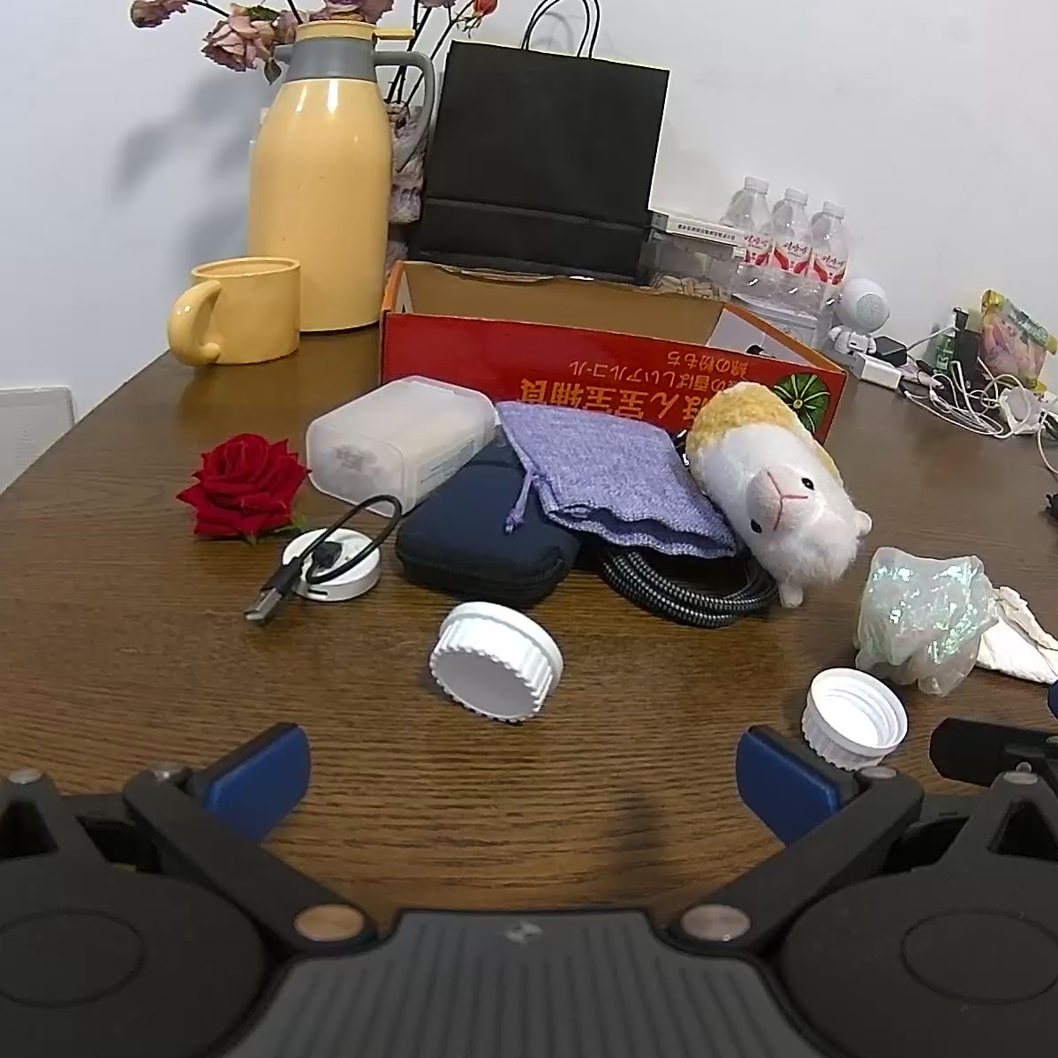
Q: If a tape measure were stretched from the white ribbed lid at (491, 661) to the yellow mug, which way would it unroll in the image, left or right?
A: Left
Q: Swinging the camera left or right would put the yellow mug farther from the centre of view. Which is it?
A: Right
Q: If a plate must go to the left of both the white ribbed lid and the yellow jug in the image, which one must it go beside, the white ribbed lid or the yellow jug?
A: The yellow jug
